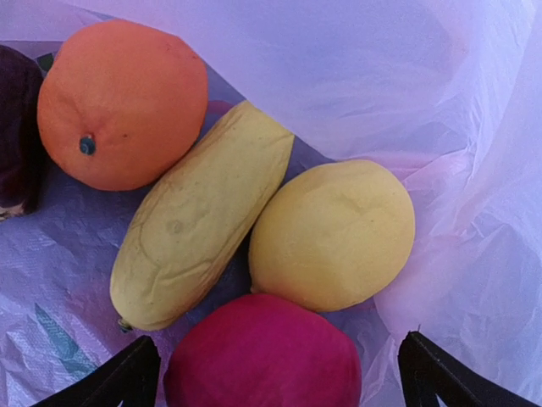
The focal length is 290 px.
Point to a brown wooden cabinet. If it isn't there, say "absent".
absent
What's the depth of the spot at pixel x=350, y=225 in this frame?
I'd estimate 11.4 cm.
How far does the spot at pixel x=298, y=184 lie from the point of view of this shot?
I'd say 12.0 cm.
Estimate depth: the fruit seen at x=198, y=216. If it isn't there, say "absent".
Approximately 9.7 cm.
